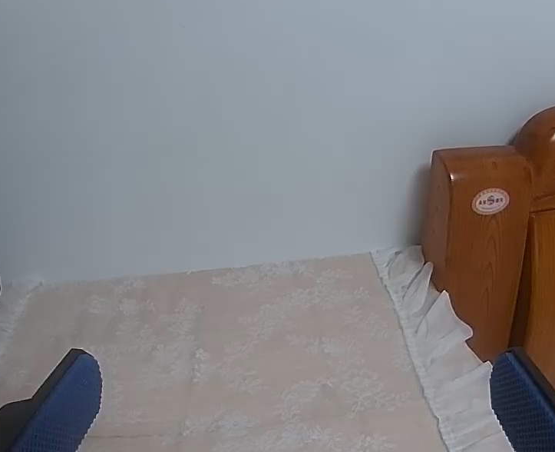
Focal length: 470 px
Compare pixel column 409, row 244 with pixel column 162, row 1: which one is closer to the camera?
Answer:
pixel column 162, row 1
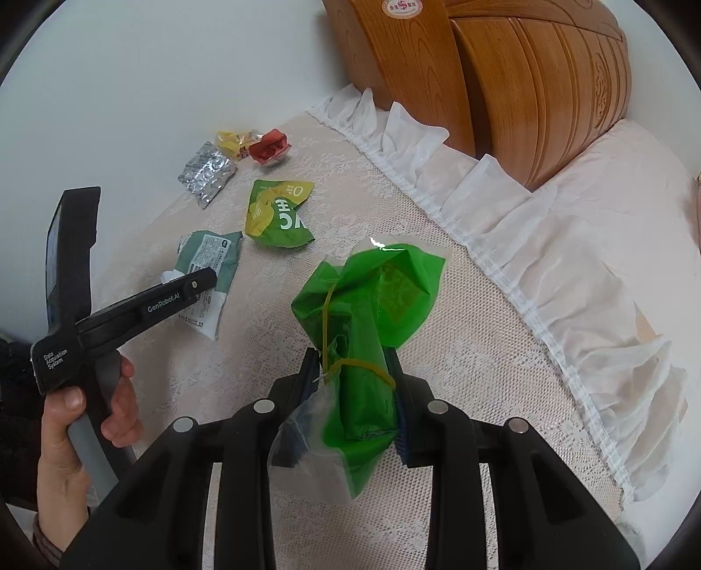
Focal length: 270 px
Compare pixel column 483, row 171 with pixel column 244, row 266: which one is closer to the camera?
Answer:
pixel column 483, row 171
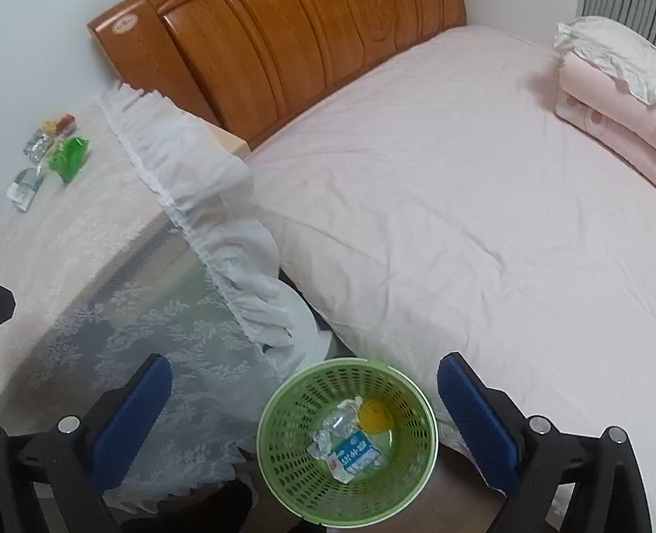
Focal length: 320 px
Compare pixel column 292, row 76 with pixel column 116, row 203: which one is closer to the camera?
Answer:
pixel column 116, row 203
